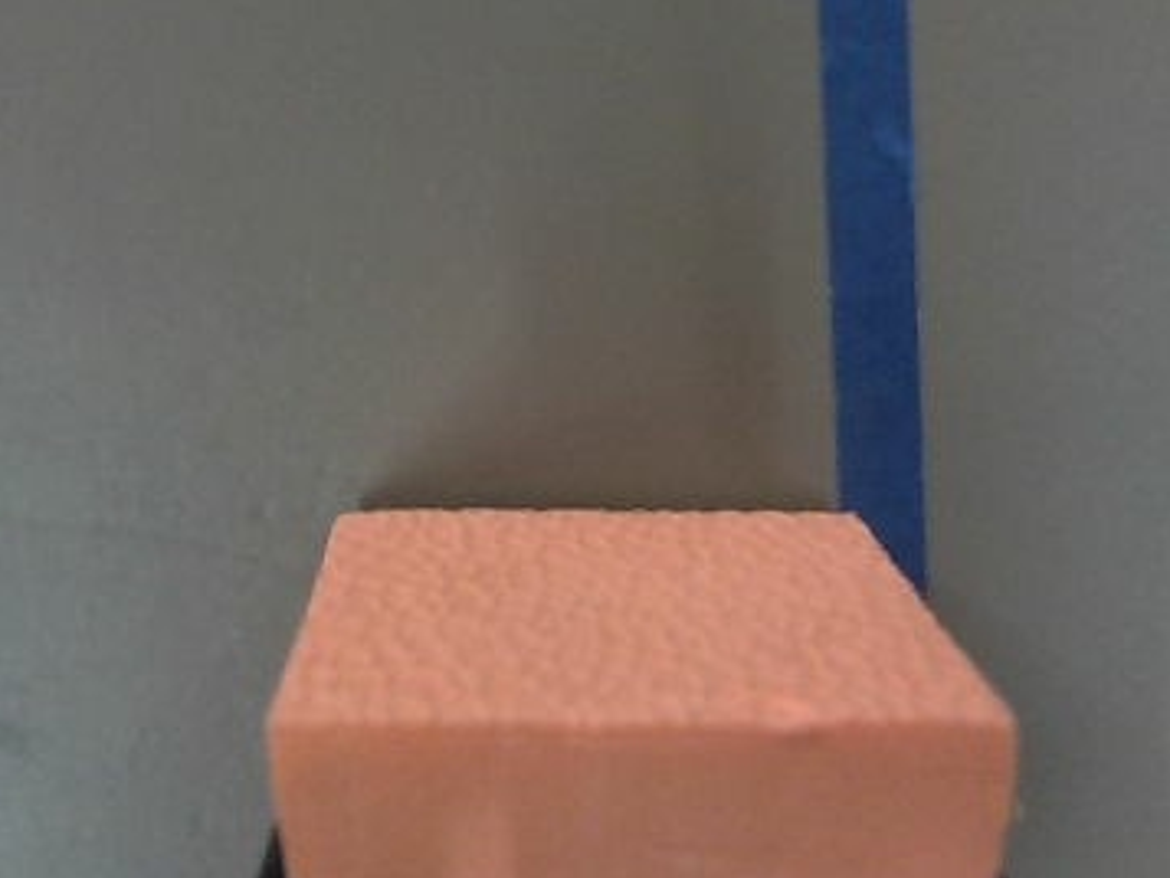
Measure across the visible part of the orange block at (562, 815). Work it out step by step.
True size ≈ 6.0 cm
Endpoints: (280, 815), (1007, 815)
Size in the image = 1007 - 280 = 727 px
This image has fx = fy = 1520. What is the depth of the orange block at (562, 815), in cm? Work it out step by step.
Depth = focal length · true size / size in the image = 1520 · 6.0 / 727 = 12.5 cm
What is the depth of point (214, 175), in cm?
17.3
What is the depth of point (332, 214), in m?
0.173
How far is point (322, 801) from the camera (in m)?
0.123
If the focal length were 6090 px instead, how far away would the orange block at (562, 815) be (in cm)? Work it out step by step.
Depth = focal length · true size / size in the image = 6090 · 6.0 / 727 = 50.3 cm
